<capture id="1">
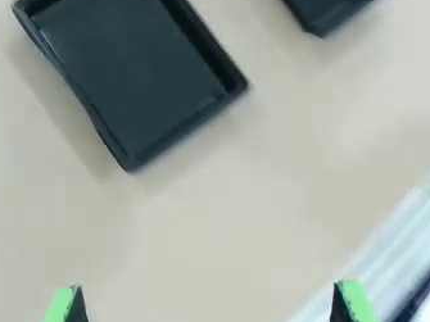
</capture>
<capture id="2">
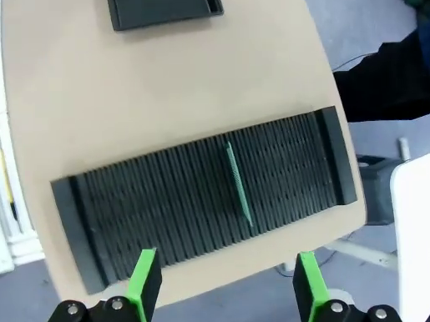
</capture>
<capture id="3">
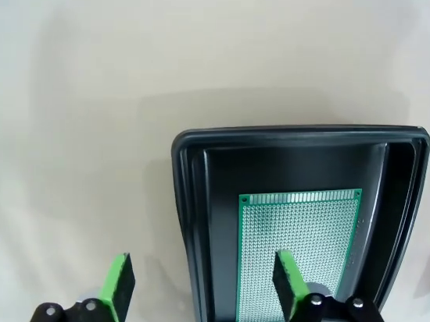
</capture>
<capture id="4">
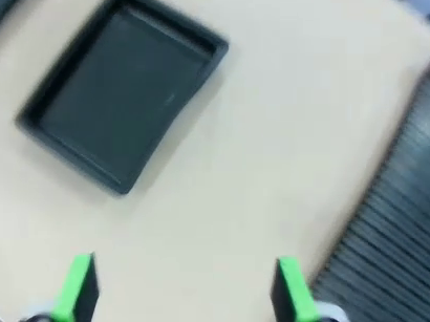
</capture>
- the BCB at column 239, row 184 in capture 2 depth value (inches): 17.5
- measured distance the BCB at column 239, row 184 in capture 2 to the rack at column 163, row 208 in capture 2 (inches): 4.7
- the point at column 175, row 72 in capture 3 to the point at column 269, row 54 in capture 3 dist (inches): 2.0
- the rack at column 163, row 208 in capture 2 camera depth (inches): 17.3
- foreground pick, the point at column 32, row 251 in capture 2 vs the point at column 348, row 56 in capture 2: point at column 32, row 251 in capture 2
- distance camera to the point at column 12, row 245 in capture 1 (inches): 14.6
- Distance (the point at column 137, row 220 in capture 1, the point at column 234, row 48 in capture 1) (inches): 7.6
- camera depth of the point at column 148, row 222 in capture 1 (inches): 16.1
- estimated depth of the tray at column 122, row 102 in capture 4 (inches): 14.7
